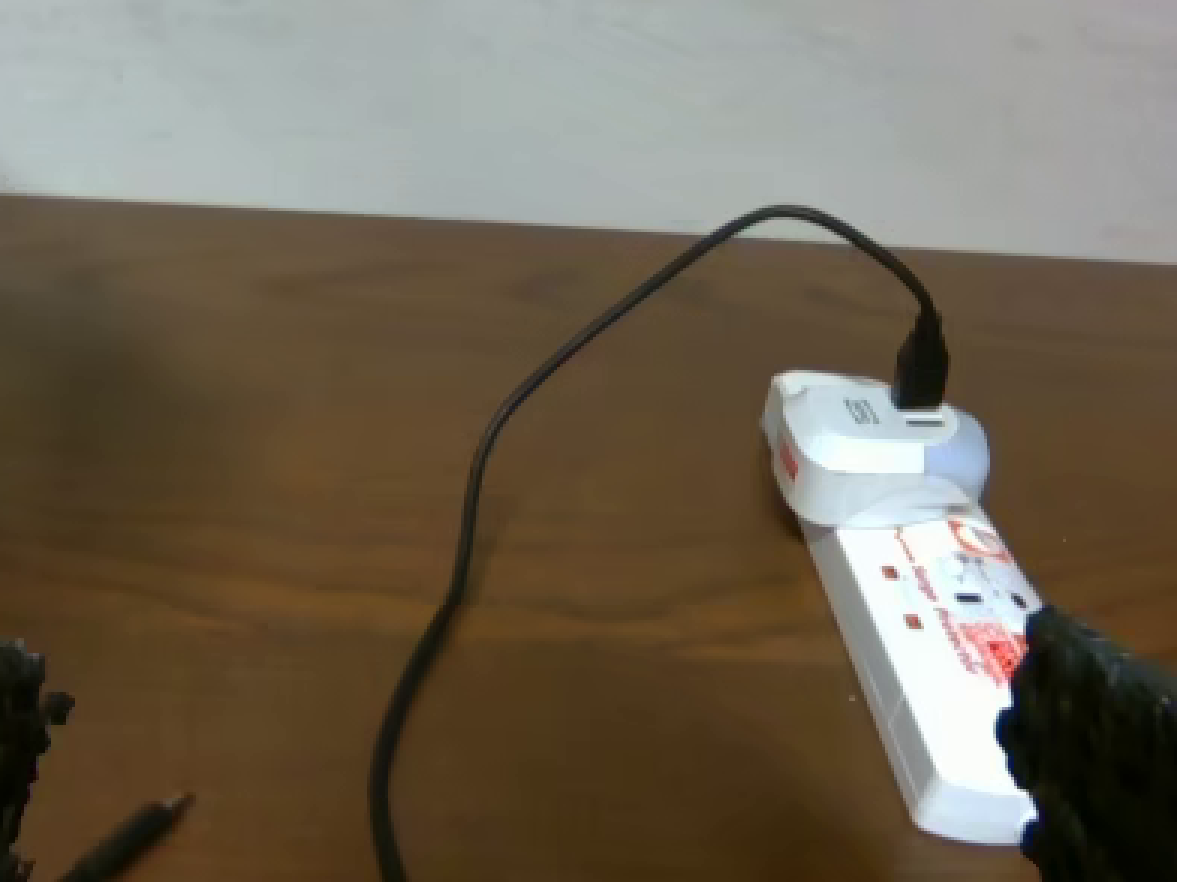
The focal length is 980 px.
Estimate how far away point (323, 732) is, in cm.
28.2
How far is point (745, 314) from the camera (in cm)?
51.7
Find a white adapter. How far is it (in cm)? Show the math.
Position in the image: (880, 468)
Endpoints: (840, 631), (1013, 561)
Size in the image = √((1013 − 840)² + (631 − 561)²) = 187 px
Real size ≈ 6.1 cm
Depth = focal length × real size ÷ size in the image = 980 × 6.1 ÷ 187 = 32.0 cm
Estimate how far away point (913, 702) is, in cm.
27.4
